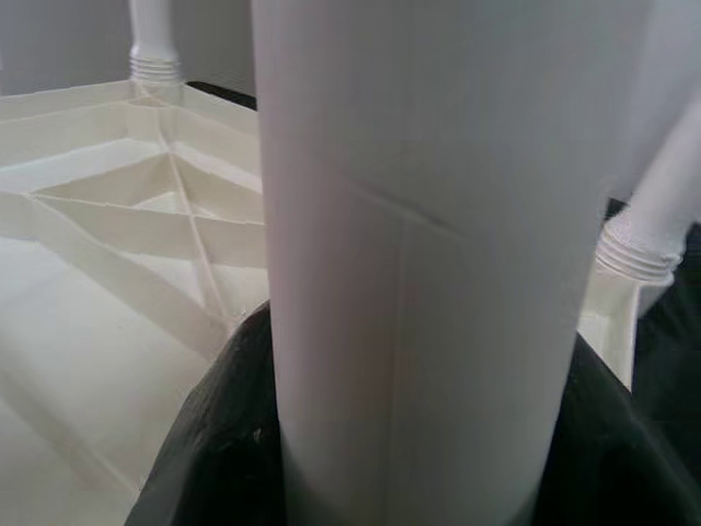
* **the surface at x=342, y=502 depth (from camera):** 5.8 centimetres.
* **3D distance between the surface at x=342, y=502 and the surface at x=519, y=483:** 2.3 centimetres.
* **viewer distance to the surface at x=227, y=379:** 6.1 centimetres.
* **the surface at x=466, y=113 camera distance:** 5.1 centimetres.
